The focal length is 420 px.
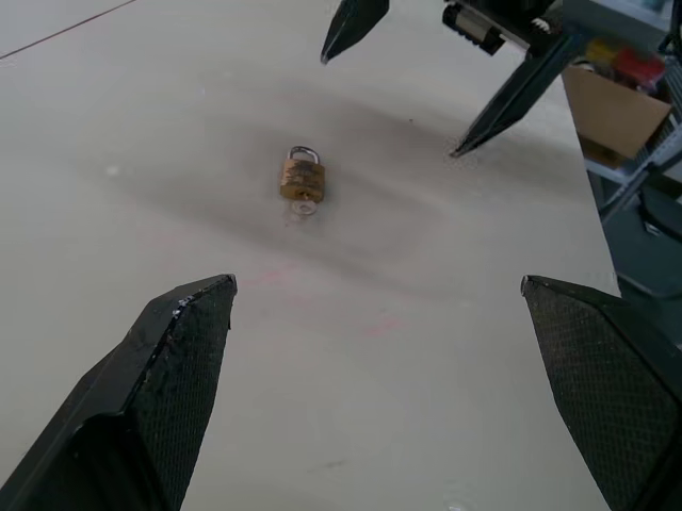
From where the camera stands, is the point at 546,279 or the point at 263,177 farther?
the point at 263,177

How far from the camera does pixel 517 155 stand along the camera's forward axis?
1.018 feet

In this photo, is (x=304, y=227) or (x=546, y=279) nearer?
(x=546, y=279)

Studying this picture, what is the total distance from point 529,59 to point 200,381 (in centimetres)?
20.4

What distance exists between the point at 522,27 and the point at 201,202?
17.3 centimetres

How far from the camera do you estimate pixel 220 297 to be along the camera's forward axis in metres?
0.089

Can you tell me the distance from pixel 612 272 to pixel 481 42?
15.4cm

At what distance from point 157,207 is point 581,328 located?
0.168 metres

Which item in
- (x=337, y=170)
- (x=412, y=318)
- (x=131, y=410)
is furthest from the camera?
(x=337, y=170)

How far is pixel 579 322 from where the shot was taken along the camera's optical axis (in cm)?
7.8

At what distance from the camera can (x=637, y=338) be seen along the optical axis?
0.067 meters

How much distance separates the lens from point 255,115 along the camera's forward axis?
0.825ft

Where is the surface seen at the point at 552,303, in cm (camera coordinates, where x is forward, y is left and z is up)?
(8.7, -4.4, -1.0)

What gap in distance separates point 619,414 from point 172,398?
0.071 m

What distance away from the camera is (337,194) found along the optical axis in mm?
224

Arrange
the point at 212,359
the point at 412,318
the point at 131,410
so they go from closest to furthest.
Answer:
the point at 131,410 < the point at 212,359 < the point at 412,318

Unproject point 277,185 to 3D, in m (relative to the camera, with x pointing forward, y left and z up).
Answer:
(0.216, 0.032, 0.036)

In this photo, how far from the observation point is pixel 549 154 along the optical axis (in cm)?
32.7

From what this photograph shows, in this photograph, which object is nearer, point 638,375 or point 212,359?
point 638,375

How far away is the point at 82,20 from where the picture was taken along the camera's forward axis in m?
0.271

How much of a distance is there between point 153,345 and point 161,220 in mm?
128

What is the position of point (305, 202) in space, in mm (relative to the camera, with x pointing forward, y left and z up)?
(213, 18, 27)

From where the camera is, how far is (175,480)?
0.066 metres
